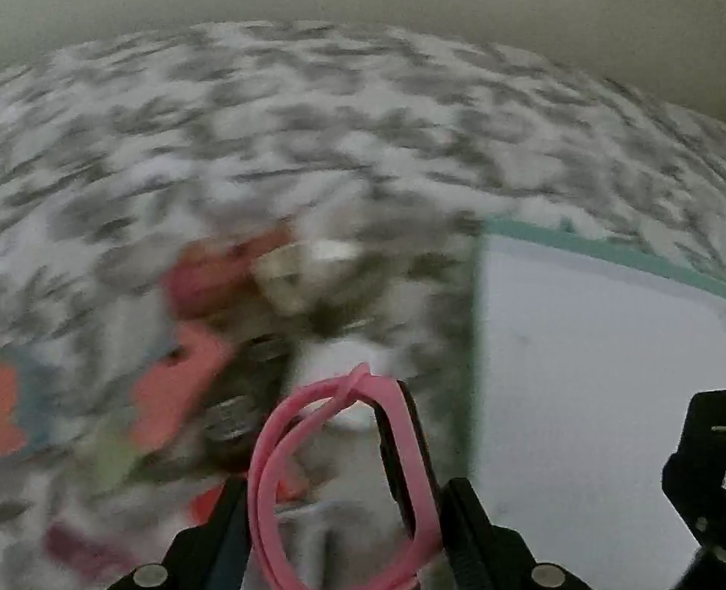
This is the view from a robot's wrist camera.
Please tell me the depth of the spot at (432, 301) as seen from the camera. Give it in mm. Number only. 267
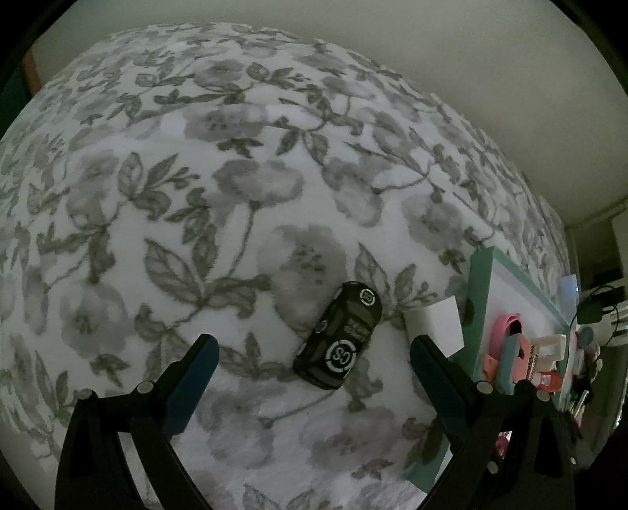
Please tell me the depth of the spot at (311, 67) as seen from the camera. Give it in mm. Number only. 229
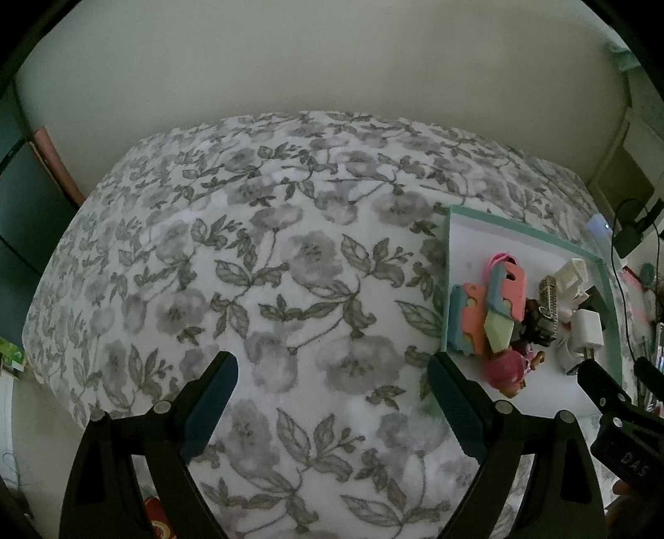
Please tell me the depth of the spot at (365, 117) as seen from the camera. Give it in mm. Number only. 432
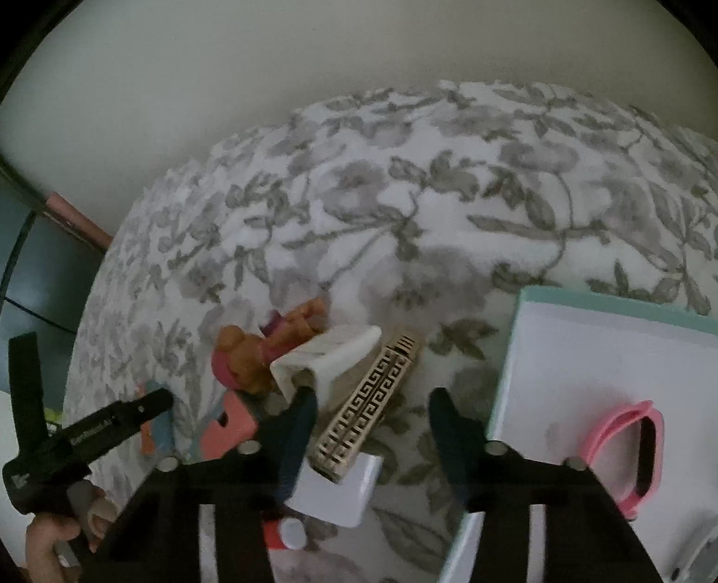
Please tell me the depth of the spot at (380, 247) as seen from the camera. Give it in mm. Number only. 174
